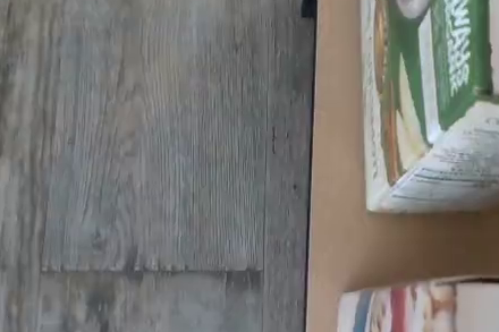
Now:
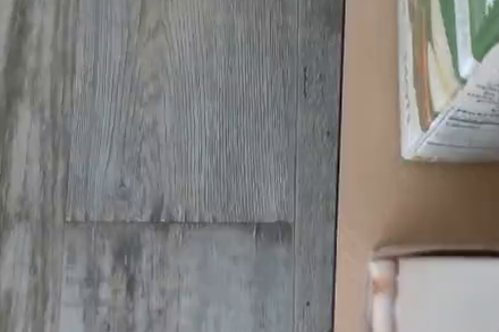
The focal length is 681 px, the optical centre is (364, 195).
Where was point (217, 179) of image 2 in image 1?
[189, 230]
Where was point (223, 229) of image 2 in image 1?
[195, 277]
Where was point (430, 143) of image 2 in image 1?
[395, 196]
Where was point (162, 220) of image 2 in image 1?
[136, 269]
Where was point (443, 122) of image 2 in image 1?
[410, 179]
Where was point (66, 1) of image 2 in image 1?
[47, 64]
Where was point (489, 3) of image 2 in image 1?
[454, 88]
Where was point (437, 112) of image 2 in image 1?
[405, 170]
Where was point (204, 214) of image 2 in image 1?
[177, 263]
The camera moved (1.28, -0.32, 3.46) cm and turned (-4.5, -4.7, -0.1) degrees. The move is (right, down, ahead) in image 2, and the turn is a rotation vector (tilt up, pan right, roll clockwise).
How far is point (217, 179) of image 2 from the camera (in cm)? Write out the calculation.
Same point in image 1: (189, 230)
Lens distortion: small
Corrected for the turn = (189, 230) rotated by (4.5, 4.7, 0.1) degrees = (248, 176)
Parallax in x = 248 − 217 = 31 px
Pixels from centre = 248 − 364 = -116 px
Depth = (focal length × move right − pixels from centre × move ahead) / parallax = (681 × 1.28 − (-116) × 3.46) / 31 = (871.68 − (-401.36)) / 31 = 1273.04 / 31 = 41.1 cm
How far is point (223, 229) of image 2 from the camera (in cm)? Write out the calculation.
Same point in image 1: (195, 277)
Lens distortion: small
Corrected for the turn = (195, 277) rotated by (4.5, 4.7, 0.1) degrees = (254, 222)
Parallax in x = 254 − 223 = 31 px
Pixels from centre = 254 − 364 = -110 px
Depth = (focal length × move right − pixels from centre × move ahead) / parallax = (681 × 1.28 − (-110) × 3.46) / 31 = (871.68 − (-380.6)) / 31 = 1252.28 / 31 = 40.4 cm
